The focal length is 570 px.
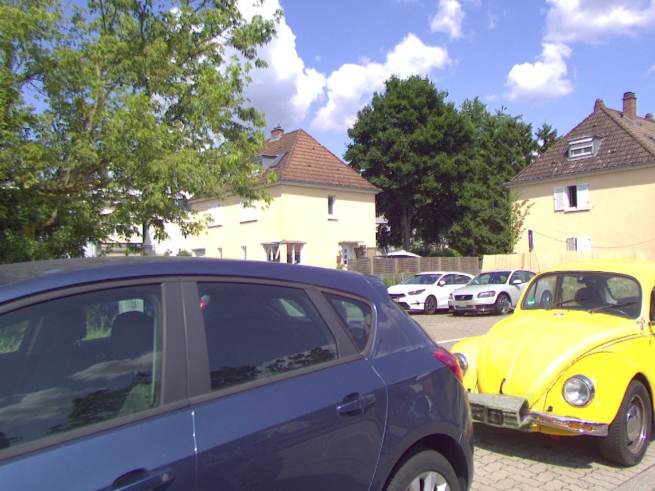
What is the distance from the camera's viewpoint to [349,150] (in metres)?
39.8

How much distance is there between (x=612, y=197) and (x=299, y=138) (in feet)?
60.4

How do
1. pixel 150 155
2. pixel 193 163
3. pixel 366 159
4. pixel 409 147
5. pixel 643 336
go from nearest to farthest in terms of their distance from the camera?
1. pixel 643 336
2. pixel 150 155
3. pixel 193 163
4. pixel 409 147
5. pixel 366 159

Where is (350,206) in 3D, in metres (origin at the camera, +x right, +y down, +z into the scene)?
(1.41, -2.33, 36.09)

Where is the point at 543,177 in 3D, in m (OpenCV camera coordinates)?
(12.73, -3.86, 34.16)

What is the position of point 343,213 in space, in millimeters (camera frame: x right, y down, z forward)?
(964, -1889, 35678)

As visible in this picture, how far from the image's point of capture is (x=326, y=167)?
35938 mm

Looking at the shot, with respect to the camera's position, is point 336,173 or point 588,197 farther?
point 336,173

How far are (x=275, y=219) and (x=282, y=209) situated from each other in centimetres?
87

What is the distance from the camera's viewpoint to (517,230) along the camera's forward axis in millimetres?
29109

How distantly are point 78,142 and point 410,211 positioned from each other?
34.1 metres

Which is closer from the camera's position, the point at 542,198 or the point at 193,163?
the point at 193,163

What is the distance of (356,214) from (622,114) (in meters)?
16.5

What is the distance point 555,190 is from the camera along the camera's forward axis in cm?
3392

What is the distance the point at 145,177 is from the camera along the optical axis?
9.25m

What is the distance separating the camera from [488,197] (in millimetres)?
55549

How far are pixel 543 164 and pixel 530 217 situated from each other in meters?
3.21

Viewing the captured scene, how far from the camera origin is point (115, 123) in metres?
9.72

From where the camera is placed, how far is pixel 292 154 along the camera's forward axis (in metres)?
34.9

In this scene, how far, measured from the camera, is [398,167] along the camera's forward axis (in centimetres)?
3706

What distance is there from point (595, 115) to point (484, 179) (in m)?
19.2

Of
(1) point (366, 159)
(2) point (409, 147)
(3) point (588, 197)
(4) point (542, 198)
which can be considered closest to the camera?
(3) point (588, 197)

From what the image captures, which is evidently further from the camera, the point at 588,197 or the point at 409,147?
the point at 409,147
